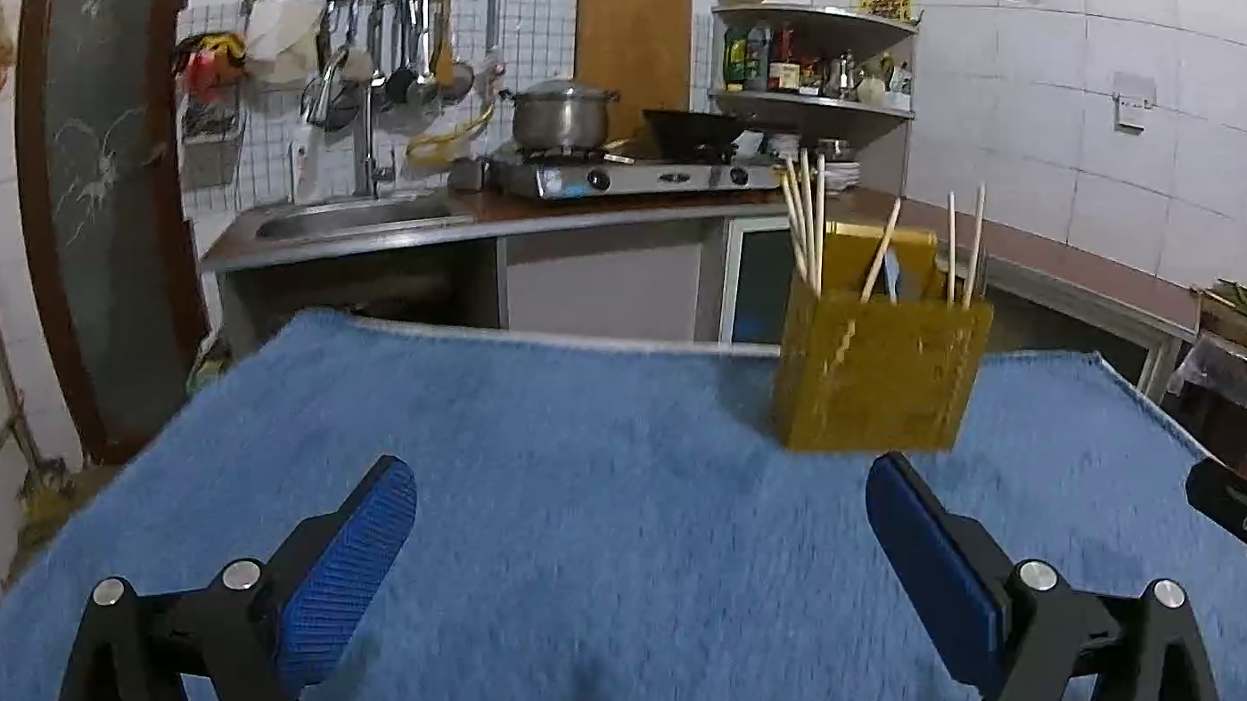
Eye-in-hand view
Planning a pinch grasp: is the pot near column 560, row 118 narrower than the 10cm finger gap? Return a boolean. False
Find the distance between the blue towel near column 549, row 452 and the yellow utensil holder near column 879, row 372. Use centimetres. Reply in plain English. I'd say 24.7cm.
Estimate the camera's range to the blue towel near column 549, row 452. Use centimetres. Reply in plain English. Roughly 38.7cm from the viewpoint.
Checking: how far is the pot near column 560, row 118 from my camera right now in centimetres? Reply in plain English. 125.0cm from the camera.
